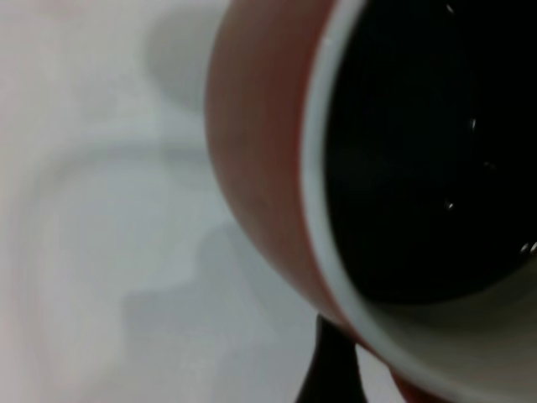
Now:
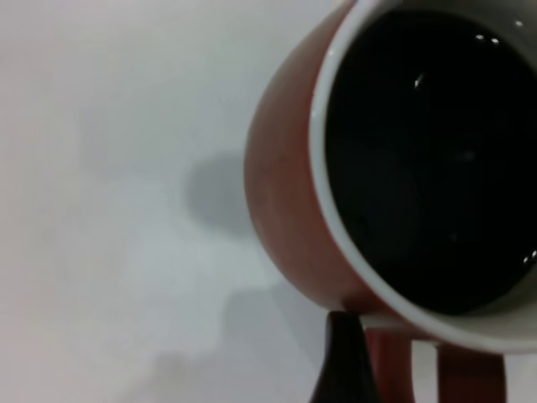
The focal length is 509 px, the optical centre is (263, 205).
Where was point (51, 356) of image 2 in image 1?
out of view
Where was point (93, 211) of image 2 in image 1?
out of view
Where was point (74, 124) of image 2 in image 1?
out of view
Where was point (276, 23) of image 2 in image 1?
out of view
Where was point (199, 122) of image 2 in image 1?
out of view
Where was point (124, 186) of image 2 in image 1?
out of view
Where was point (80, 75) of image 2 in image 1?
out of view
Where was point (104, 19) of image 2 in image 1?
out of view
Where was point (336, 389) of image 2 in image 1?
on the gripper
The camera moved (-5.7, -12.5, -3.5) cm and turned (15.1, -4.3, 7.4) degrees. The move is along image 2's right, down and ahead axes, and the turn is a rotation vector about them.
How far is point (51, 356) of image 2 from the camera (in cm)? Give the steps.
Same point in image 1: out of view, so can't triangulate
Depth: about 18.2 cm
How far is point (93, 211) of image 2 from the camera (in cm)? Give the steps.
Same point in image 1: out of view, so can't triangulate
Depth: about 18.4 cm
